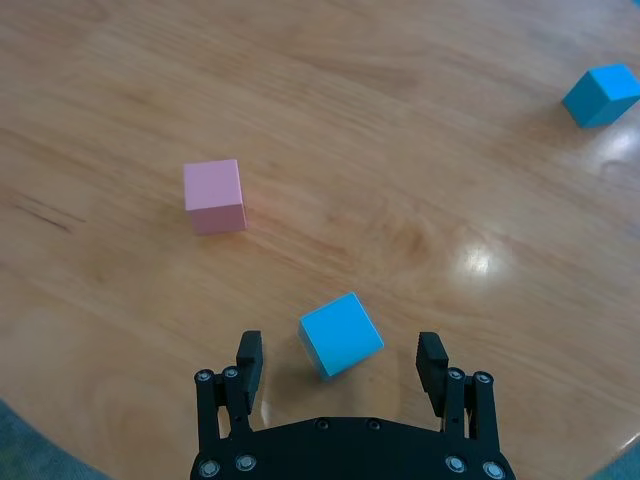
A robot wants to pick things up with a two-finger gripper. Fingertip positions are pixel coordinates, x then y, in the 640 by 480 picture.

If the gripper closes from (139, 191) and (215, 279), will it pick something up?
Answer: No

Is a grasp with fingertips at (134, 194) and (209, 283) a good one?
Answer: No

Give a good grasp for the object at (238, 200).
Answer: [[173, 210], [262, 201]]

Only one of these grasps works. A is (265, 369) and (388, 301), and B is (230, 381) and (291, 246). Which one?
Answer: A

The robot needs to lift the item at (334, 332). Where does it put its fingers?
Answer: [[289, 366], [377, 320]]

